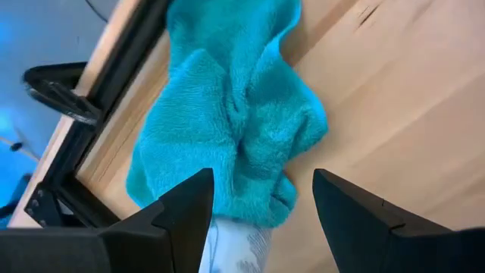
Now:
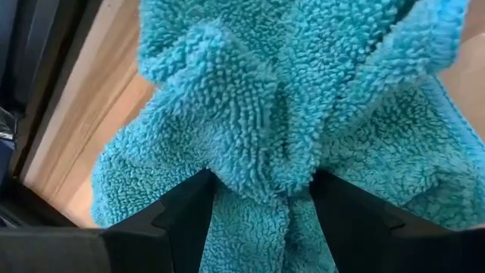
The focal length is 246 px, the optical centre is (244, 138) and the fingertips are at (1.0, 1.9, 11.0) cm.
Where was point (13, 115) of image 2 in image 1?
[95, 112]
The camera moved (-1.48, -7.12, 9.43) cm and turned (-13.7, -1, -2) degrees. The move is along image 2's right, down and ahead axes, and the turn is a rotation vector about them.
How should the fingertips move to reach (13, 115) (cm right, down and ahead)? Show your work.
In image 1: (95, 112)
Lens distortion: small
Without the rotation = (95, 112) rotated by (13.7, 1, 2) degrees = (94, 45)
Parallax in x = 94 - 13 = 81 px
Pixels from centre = 94 - 244 = -150 px
Depth = (focal length × move right - pixels from centre × move ahead) / parallax = (246 × (-1.48) - (-150) × 9.43) / 81 = (-364.08 - (-1414.5)) / 81 = 1050.42 / 81 = 13.0 cm
Right of the camera ≈ -12.4 cm
Down from the camera ≈ -1.2 cm
From the fingertips = (right, down, depth) - fingertips = (-12.4, -1.2, 13.0) - (1.0, 1.9, 11.0) = (-13.4, -3.1, 2.0) cm
Between the fingers? no
